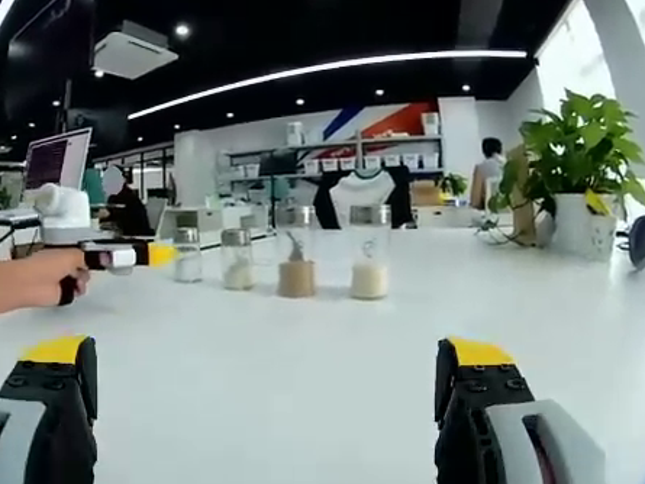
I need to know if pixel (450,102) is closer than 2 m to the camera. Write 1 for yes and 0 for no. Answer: 0
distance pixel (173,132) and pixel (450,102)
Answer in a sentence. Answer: Pixel (450,102) lies at a distance from pixel (173,132) of about 5.13 m.
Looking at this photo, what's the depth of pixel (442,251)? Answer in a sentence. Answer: The z-distance from the camera to pixel (442,251) is 0.70 m.
